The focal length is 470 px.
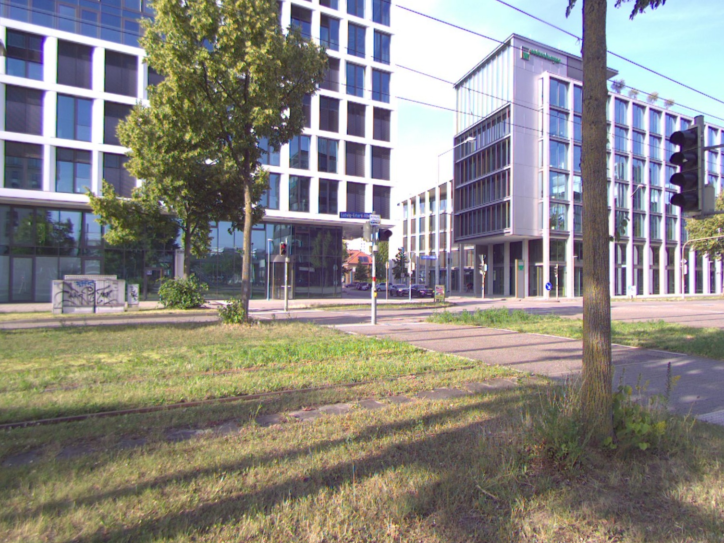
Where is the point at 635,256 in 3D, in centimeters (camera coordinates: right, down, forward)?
(3798, -201, 6543)

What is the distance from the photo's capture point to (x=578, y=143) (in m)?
3.73

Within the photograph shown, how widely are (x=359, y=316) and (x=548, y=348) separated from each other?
8.60 meters

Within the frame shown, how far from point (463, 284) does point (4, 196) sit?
61373 millimetres

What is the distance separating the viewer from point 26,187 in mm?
30131

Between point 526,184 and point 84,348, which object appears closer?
point 84,348

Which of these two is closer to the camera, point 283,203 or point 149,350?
point 149,350

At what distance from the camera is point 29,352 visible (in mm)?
8182

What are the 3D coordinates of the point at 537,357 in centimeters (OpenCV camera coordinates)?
(292, 137, 785)

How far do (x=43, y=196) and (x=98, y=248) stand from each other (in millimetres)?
4814

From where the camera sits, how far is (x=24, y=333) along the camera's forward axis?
33.8ft

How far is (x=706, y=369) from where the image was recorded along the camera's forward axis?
7.15m

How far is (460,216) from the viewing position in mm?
66493

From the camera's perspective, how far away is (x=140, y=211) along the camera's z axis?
21957mm

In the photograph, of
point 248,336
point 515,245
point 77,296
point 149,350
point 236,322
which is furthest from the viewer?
point 515,245

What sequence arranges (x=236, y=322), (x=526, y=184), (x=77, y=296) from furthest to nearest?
(x=526, y=184), (x=77, y=296), (x=236, y=322)

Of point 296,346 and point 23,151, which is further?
point 23,151

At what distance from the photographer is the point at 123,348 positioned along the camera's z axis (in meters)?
8.57

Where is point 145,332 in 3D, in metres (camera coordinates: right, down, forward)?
(-4.95, 1.34, 10.85)

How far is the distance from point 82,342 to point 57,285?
12.7 metres

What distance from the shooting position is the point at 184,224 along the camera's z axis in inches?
908

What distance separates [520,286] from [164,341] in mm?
47368

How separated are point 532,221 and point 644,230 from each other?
20.5m
